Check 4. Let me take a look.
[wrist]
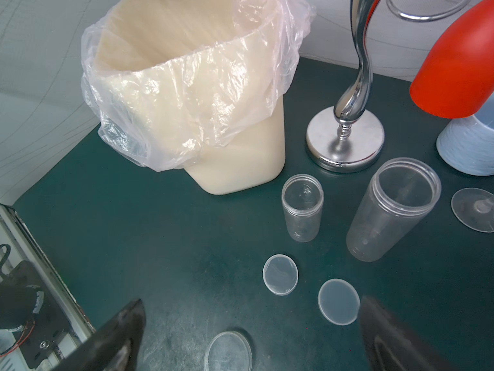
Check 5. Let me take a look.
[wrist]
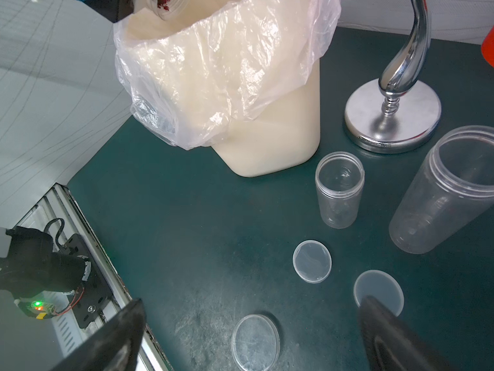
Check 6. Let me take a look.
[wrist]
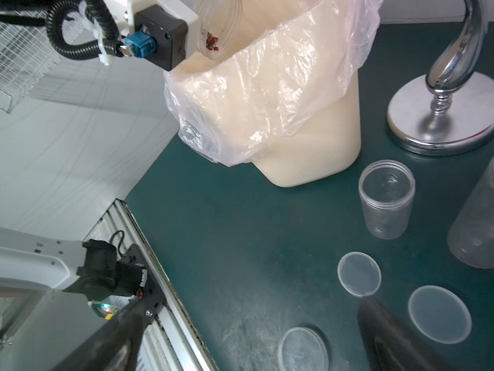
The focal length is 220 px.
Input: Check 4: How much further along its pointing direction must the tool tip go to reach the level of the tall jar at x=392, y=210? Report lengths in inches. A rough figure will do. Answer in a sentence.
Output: Ignoring sideways offset, the tall jar at x=392, y=210 is ahead of the fingertips along the gripper's axis by 5 inches.
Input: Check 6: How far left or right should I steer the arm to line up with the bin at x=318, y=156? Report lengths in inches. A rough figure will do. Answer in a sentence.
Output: The lateral shift required before the jaws line up with the bin at x=318, y=156 is 4 inches to the right.
